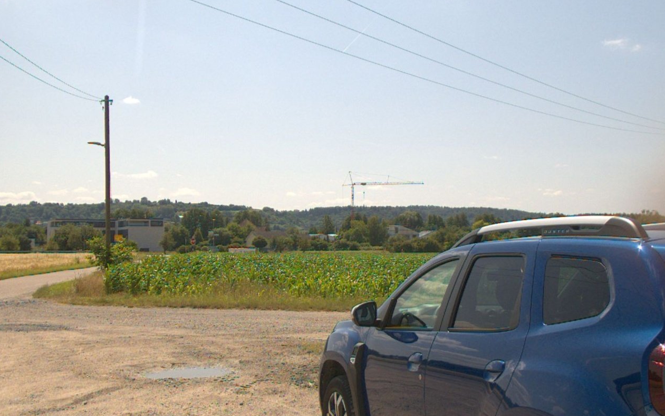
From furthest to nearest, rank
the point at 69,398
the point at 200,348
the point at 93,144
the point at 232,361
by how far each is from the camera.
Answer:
the point at 93,144 > the point at 200,348 > the point at 232,361 > the point at 69,398

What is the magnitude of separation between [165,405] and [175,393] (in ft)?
2.28

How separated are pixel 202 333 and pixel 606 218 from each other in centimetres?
1218

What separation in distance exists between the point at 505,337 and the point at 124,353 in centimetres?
932

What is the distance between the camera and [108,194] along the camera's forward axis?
1605 inches

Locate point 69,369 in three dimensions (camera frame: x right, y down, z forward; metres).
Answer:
(-3.36, 1.97, 10.83)

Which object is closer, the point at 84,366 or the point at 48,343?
the point at 84,366

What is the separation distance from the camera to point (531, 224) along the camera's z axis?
454 centimetres

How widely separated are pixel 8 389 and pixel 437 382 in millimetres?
6406

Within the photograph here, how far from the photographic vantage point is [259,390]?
934cm

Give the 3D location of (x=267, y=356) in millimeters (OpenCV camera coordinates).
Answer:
(-957, 2056, 12363)

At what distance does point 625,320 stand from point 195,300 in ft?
60.3

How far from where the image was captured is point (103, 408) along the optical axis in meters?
8.32

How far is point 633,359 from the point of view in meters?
3.29

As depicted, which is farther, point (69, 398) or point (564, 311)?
point (69, 398)

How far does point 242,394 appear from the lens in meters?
9.16

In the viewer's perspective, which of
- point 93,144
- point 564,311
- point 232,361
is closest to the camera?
point 564,311

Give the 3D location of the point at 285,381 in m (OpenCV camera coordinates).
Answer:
(-0.55, 1.94, 9.94)

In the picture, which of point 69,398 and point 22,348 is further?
point 22,348

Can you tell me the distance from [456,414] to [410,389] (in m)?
0.58

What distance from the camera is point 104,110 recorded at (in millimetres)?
40883

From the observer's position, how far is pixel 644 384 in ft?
10.6

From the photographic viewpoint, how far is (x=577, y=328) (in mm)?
3712
